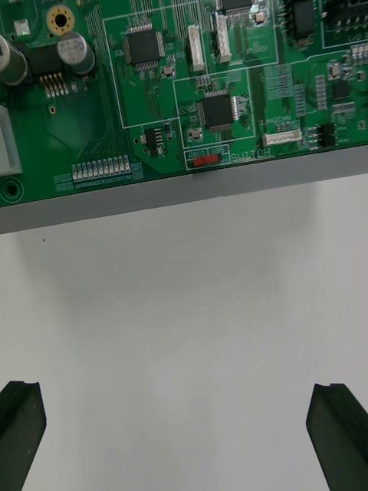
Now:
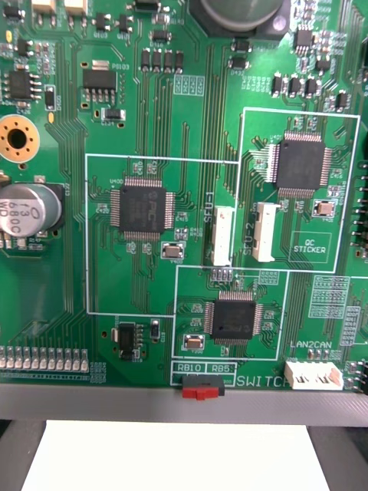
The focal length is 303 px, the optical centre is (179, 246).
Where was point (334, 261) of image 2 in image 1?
[276, 54]
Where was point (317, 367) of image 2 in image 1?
[285, 136]
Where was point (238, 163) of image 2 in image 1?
[196, 2]
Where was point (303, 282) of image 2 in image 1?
[258, 74]
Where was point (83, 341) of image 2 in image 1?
[124, 149]
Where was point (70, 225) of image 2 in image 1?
[101, 69]
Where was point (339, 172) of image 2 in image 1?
out of view
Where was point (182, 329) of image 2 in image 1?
[186, 126]
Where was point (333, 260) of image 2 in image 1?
[275, 53]
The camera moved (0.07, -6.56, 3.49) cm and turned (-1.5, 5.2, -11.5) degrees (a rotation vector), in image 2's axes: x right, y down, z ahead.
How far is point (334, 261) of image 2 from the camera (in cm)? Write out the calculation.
Match in image 1: (276, 54)
Lens distortion: small
Corrected for the turn = (276, 54) rotated by (1.5, -5.2, 11.5) degrees = (284, 69)
Shift in y = 69 - 261 = -192 px
Pixels from centre = 69 - 246 = -177 px
Depth = (focal length * move down - pixels from centre * move ahead) / shift = (303 * (-6.56) - (-177) * 3.49) / (-192) = (-1987.68 - (-617.73)) / (-192) = -1369.95 / (-192) = 7.1 cm
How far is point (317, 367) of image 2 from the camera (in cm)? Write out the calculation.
Match in image 1: (285, 136)
Lens distortion: small
Corrected for the turn = (285, 136) rotated by (1.5, -5.2, 11.5) degrees = (276, 151)
Shift in y = 151 - 367 = -216 px
Pixels from centre = 151 - 246 = -95 px
Depth = (focal length * move down - pixels from centre * move ahead) / shift = (303 * (-6.56) - (-95) * 3.49) / (-216) = (-1987.68 - (-331.55)) / (-216) = -1656.13 / (-216) = 7.7 cm
